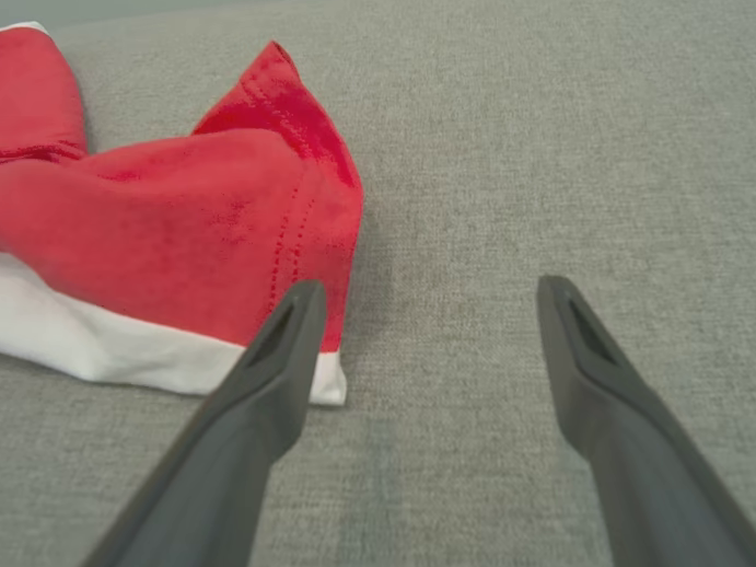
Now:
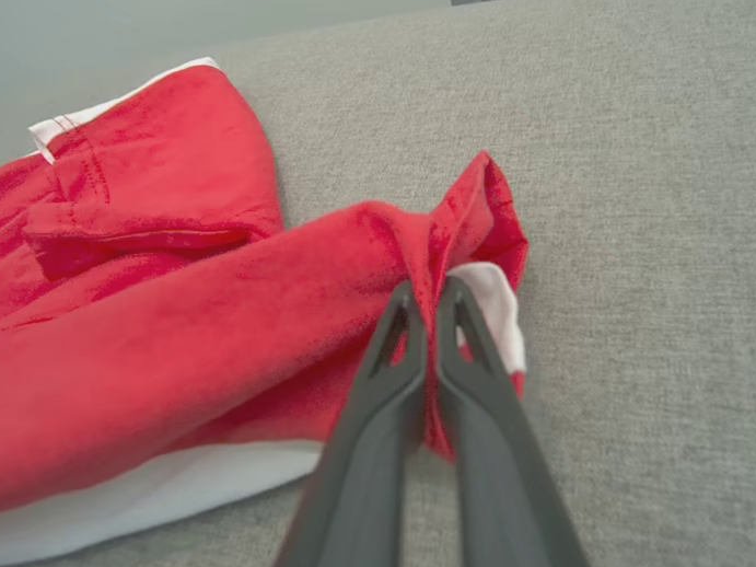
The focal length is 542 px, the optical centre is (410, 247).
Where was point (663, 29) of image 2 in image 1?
[411, 27]
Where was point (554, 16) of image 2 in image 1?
[329, 14]
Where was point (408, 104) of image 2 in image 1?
[177, 89]
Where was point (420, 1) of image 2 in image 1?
[251, 2]
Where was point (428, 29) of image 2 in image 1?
[218, 22]
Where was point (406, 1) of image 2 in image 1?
[236, 1]
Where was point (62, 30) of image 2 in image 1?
out of view
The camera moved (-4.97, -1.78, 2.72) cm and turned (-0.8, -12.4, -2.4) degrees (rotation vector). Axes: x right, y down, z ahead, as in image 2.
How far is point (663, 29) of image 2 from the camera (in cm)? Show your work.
In image 1: (411, 27)
Lens distortion: small
Without the rotation = (411, 27) rotated by (0.8, 12.4, 2.4) degrees = (540, 15)
Disparity in x = 540 - 663 = -123 px
Pixels from centre = 540 - 410 = 130 px
Depth = (focal length · move right - pixels from centre · move ahead) / disparity = (542 · (-4.97) - 130 · 2.72) / (-123) = (-2693.74 - 353.6) / (-123) = -3047.34 / (-123) = 24.8 cm
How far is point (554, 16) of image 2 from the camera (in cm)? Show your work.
In image 1: (329, 14)
Lens distortion: small
Without the rotation = (329, 14) rotated by (0.8, 12.4, 2.4) degrees = (457, 6)
Disparity in x = 457 - 554 = -97 px
Pixels from centre = 457 - 410 = 47 px
Depth = (focal length · move right - pixels from centre · move ahead) / disparity = (542 · (-4.97) - 47 · 2.72) / (-97) = (-2693.74 - 127.84) / (-97) = -2821.58 / (-97) = 29.1 cm
